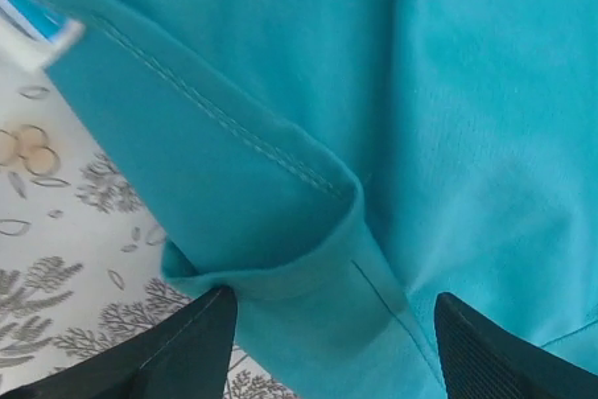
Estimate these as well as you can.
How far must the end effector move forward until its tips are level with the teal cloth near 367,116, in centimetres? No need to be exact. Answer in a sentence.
Projected onto the approach axis, the distance from the fingertips to the teal cloth near 367,116 comes to 3 cm.

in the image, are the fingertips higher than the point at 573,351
Yes.

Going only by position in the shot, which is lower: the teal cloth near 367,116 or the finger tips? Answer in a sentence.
The finger tips are lower in the shot.

